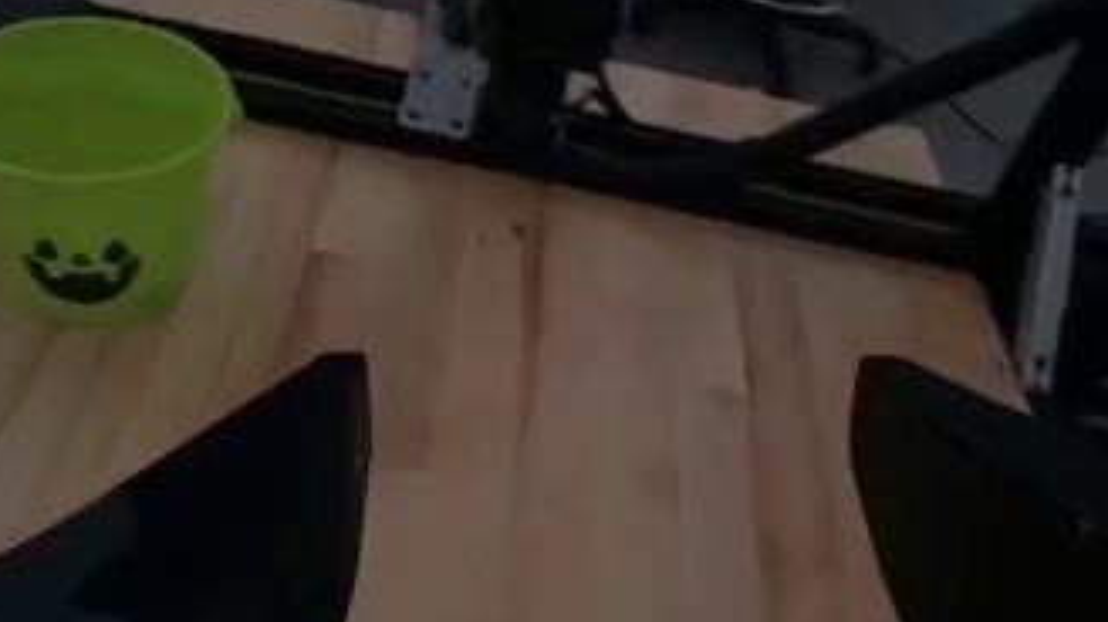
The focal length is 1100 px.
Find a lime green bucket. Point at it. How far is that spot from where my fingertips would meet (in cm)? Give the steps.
Where the fingertips would meet: pixel (625, 413), depth ~ 11.0 cm
Lime green bucket: pixel (79, 106), depth ~ 62.0 cm
Ahead = object depth - fingertip depth = 62.0 - 11.0 = 51.0 cm
Right of the fingertips ~ -26.3 cm
Down from the fingertips ~ -8.5 cm
Total distance = sqrt(ahead**2 + right**2 + down**2) = sqrt(51.0**2 + (-26.3)**2 + (-8.5)**2) = 58.0 cm
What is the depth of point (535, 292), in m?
0.703
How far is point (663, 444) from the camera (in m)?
0.629
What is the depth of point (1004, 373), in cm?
74.5
